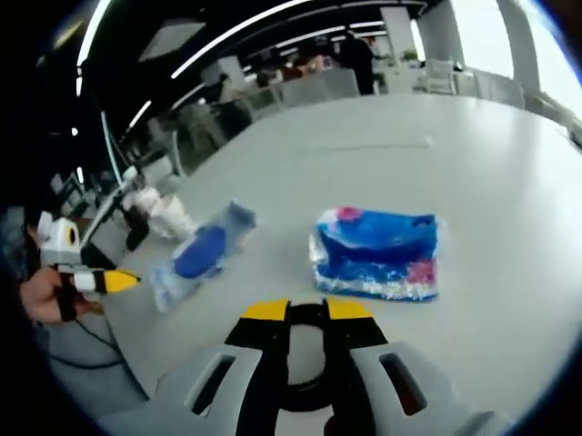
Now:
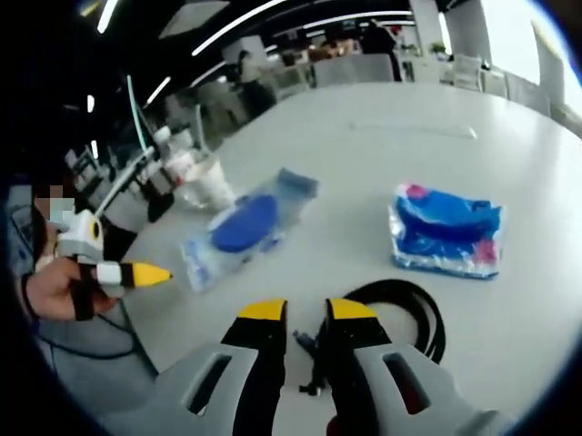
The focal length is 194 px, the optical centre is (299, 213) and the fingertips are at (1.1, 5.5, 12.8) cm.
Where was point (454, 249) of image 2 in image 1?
[384, 272]
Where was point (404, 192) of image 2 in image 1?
[333, 217]
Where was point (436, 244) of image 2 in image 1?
[363, 268]
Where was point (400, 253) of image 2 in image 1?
[323, 279]
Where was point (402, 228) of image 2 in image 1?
[324, 254]
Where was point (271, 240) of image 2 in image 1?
[216, 268]
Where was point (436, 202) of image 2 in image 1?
[368, 223]
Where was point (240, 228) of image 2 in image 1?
[196, 256]
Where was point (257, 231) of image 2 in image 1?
[209, 259]
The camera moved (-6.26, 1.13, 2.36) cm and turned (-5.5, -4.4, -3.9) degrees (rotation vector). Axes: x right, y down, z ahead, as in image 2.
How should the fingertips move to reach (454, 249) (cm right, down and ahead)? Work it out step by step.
In image 1: (384, 272)
Lens distortion: too large to triangulate
Depth by eye ≈ 14.4 cm
Right of the camera ≈ 15.4 cm
Down from the camera ≈ 3.6 cm
Offset = (right, down, depth) − fingertips = (15.4, 3.6, 14.4) − (1.1, 5.5, 12.8) = (14.3, -1.9, 1.6) cm
Would closing now pinch that exact spot? no
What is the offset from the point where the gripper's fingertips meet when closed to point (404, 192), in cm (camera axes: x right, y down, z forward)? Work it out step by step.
In image 1: (333, 217)
Lens distortion: too large to triangulate
Depth by eye ≈ 20.0 cm
Right of the camera ≈ 12.2 cm
Down from the camera ≈ -2.5 cm
Offset = (right, down, depth) − fingertips = (12.2, -2.5, 20.0) − (1.1, 5.5, 12.8) = (11.1, -8.0, 7.2) cm
Would closing now pinch that exact spot? no
